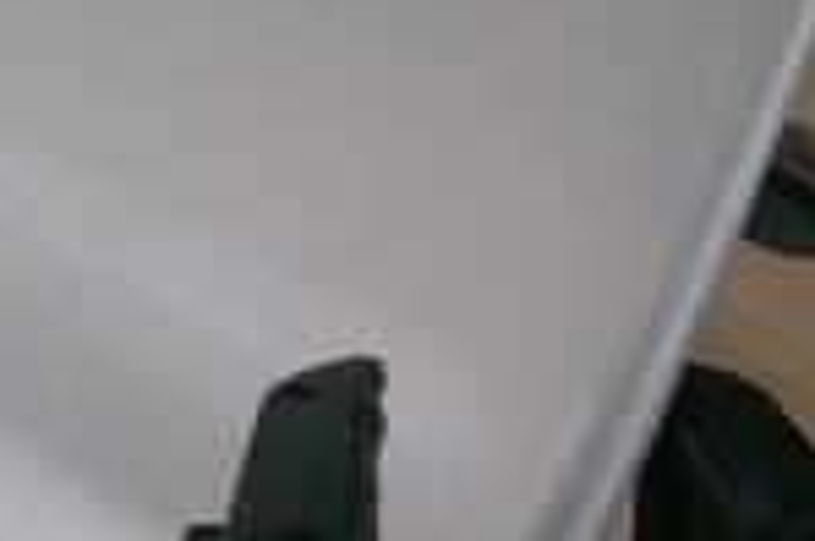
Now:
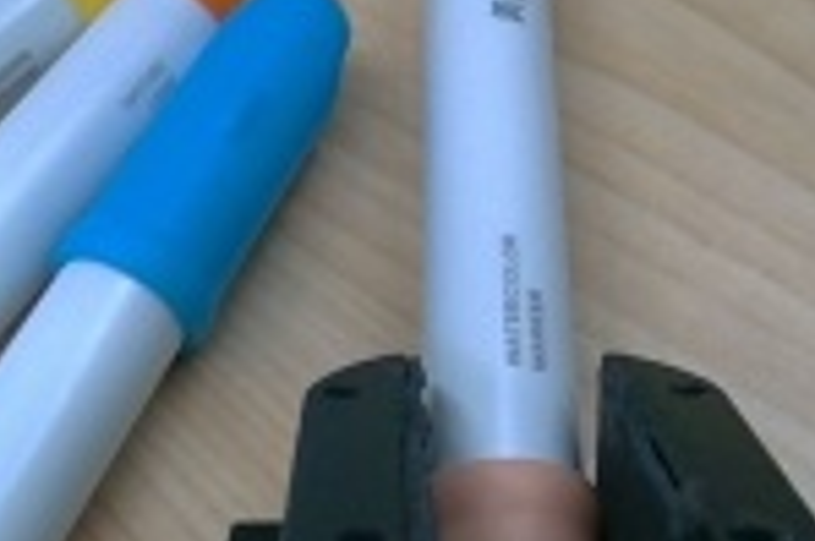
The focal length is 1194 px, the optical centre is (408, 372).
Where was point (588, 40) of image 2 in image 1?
out of view
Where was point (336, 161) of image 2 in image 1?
out of view
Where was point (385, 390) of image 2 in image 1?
on the gripper
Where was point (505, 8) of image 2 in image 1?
out of view
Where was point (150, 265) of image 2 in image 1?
out of view
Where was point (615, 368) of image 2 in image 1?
on the gripper
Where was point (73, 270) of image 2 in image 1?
out of view
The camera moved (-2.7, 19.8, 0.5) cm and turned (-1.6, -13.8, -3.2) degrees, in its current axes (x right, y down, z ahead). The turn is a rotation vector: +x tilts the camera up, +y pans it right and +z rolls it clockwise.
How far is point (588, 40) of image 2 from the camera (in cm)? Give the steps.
In image 1: out of view, so can't triangulate
Depth ≈ 15.4 cm
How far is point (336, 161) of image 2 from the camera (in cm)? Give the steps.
In image 1: out of view, so can't triangulate
Depth ≈ 14.5 cm
